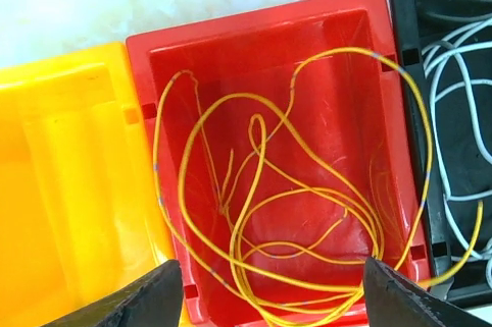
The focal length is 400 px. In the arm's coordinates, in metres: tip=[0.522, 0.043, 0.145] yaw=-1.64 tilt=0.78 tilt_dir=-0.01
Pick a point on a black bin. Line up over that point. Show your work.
Black bin: at (434, 1)
Spot straight below the gripper: (286, 226)
Offset right in the image ≈ 0.070 m
Offset up in the image ≈ 0.114 m
Image right, in the arm's axes = (cos(yaw), sin(yaw)) = (cos(-1.64), sin(-1.64)) = (-0.069, -0.998)
Image up, in the arm's axes = (-sin(yaw), cos(yaw)) = (0.998, -0.069)
Move = offset right × image right + offset up × image up = 0.070 × (-0.069, -0.998) + 0.114 × (0.998, -0.069) = (0.109, -0.078) m
Goal = tip + move = (0.522, 0.043) + (0.109, -0.078) = (0.631, -0.035) m
Distance to move = √(0.109² + (-0.078)²) = 0.134 m
Already lined up (within 0.02 m)? 0.134 ≥ 0.02, so no
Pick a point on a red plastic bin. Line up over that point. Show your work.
Red plastic bin: at (348, 112)
Spot straight below the gripper: (286, 226)
Offset right in the image ≈ 0.039 m
Offset up in the image ≈ 0.074 m
Image right, in the arm's axes = (cos(yaw), sin(yaw)) = (cos(-1.64), sin(-1.64)) = (-0.069, -0.998)
Image up, in the arm's axes = (-sin(yaw), cos(yaw)) = (0.998, -0.069)
Move = offset right × image right + offset up × image up = 0.039 × (-0.069, -0.998) + 0.074 × (0.998, -0.069) = (0.071, -0.044) m
Goal = tip + move = (0.522, 0.043) + (0.071, -0.044) = (0.593, -0.001) m
Distance to move = √(0.071² + (-0.044)²) = 0.084 m
Already lined up (within 0.02 m)? 0.084 ≥ 0.02, so no
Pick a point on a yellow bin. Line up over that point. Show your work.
Yellow bin: at (60, 225)
Spot straight below the gripper: (286, 226)
Offset right in the image ≈ -0.153 m
Offset up in the image ≈ -0.001 m
Image right, in the arm's axes = (cos(yaw), sin(yaw)) = (cos(-1.64), sin(-1.64)) = (-0.069, -0.998)
Image up, in the arm's axes = (-sin(yaw), cos(yaw)) = (0.998, -0.069)
Move = offset right × image right + offset up × image up = -0.153 × (-0.069, -0.998) + (-0.001) × (0.998, -0.069) = (0.010, 0.153) m
Goal = tip + move = (0.522, 0.043) + (0.010, 0.153) = (0.532, 0.196) m
Distance to move = √(0.010² + 0.153²) = 0.153 m
Already lined up (within 0.02 m)? 0.153 ≥ 0.02, so no
